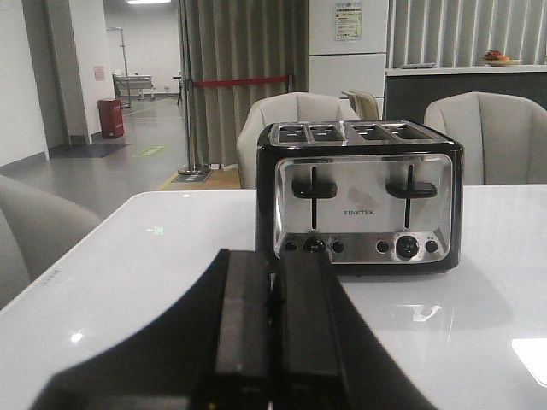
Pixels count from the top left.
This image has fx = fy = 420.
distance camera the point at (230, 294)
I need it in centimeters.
9.2

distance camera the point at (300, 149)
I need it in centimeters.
51.0

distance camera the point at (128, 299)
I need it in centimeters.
51.5

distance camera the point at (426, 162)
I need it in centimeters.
50.3

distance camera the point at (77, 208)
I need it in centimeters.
77.8

